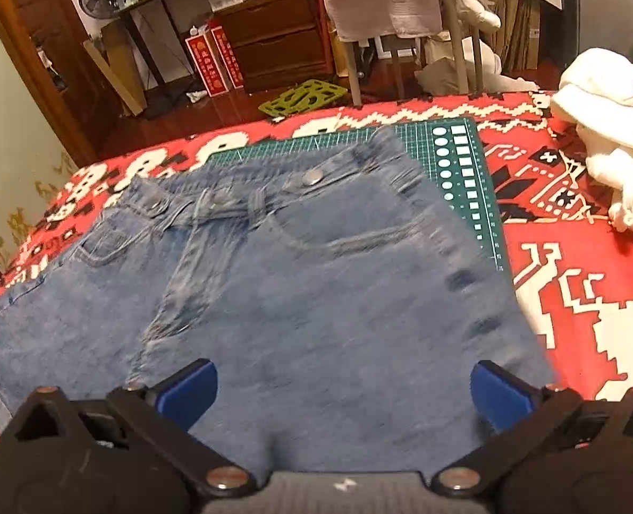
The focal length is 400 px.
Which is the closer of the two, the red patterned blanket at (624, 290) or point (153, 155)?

The red patterned blanket at (624, 290)

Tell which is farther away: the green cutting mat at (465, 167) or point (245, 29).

Point (245, 29)

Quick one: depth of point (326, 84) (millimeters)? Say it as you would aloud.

One thousand five hundred seventy-two millimetres

